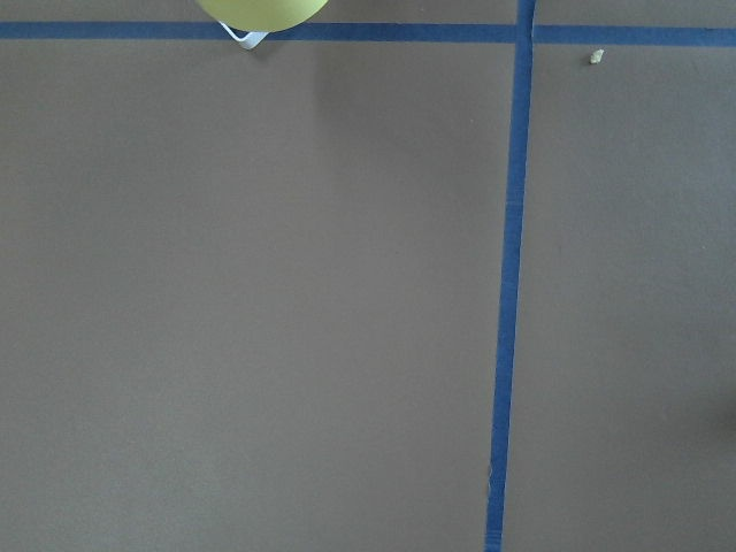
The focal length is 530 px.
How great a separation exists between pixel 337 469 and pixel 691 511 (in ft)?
0.693

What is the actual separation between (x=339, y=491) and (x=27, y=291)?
229 millimetres

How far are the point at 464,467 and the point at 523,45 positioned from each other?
0.245 metres

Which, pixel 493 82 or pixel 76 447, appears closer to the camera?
pixel 493 82

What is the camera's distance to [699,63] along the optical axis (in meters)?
0.289

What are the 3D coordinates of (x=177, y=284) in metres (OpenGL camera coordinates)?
(-0.115, -0.003, -0.322)

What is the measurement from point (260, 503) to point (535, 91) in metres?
0.294

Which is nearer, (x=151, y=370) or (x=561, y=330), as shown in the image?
(x=561, y=330)

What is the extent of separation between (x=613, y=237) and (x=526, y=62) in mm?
109

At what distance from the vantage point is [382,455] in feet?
1.064

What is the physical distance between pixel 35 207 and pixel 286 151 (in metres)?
0.159

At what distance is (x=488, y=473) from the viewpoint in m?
0.321

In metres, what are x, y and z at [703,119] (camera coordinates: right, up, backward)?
(0.183, 0.088, -0.292)

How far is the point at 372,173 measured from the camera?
1.009 ft

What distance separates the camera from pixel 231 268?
319 millimetres

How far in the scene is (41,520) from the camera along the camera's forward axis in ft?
1.131

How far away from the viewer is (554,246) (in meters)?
0.305

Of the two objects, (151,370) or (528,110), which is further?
(151,370)

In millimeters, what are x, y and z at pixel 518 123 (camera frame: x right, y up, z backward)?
(84, 87, -299)

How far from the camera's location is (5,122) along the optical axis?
0.320 m

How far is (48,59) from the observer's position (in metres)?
0.314
